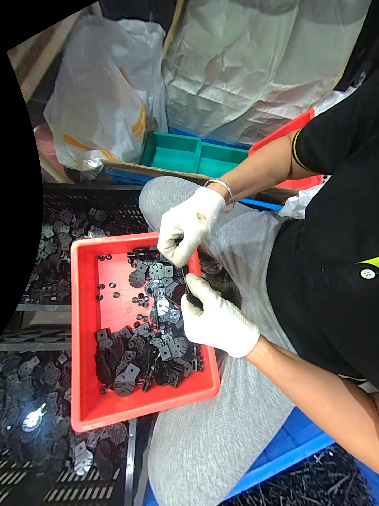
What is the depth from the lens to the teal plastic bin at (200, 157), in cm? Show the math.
Edge pixels: (145, 141), (246, 158)
Actual span across the view ≈ 53.5 cm
Span in the image = √((246 − 145)² + (158 − 141)²) = 102 px
Focal length ≈ 170 px
Depth = focal length × actual span / span in the image = 170 × 53.5 / 102 = 89.2 cm
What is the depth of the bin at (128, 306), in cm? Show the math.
Edge pixels: (144, 233), (144, 416)
Actual span across the view ≈ 40.4 cm
Span in the image = 416 − 233 = 183 px
Depth = focal length × actual span / span in the image = 170 × 40.4 / 183 = 37.5 cm
